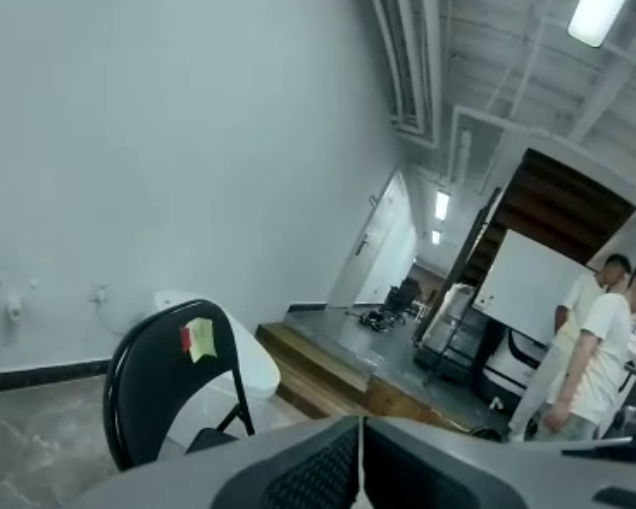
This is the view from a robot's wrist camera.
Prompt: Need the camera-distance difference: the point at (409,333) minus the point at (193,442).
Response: About 3.82 metres further away.

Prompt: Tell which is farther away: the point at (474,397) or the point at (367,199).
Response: That would be the point at (367,199).

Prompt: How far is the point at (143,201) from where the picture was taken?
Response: Looks like 1.05 metres.

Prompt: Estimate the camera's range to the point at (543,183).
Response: Its depth is about 2.16 metres.

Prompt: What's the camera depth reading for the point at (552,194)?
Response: The camera is 2.12 metres from the point at (552,194).

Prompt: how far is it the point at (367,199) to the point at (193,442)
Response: That's roughly 2.92 metres.

